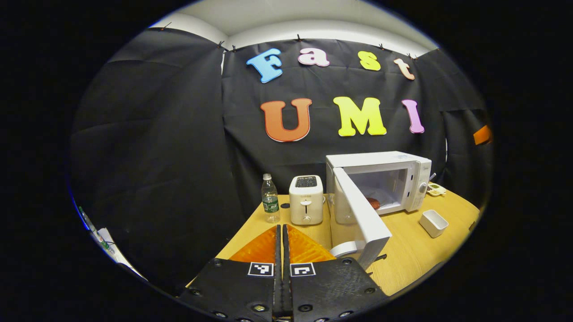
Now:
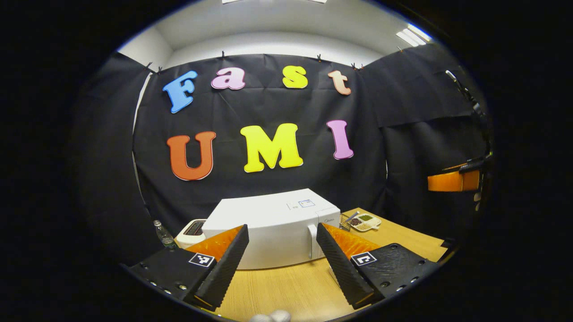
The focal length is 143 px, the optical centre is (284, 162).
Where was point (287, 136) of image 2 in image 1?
[373, 108]
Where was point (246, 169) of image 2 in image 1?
[340, 133]
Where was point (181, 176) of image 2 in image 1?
[276, 138]
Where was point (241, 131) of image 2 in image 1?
[334, 100]
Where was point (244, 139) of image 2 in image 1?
[337, 107]
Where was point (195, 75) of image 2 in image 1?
[278, 52]
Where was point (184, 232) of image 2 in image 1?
[295, 186]
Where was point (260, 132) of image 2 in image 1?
[350, 102]
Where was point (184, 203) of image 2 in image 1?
[275, 165]
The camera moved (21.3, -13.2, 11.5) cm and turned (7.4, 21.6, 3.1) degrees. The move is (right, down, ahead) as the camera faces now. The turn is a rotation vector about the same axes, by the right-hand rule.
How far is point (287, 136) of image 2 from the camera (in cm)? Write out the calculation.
Same point in image 1: (373, 108)
Lens distortion: too large to triangulate
Depth ≈ 81.9 cm
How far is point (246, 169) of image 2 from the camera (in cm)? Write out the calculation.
Same point in image 1: (340, 133)
Lens distortion: too large to triangulate
Depth ≈ 75.6 cm
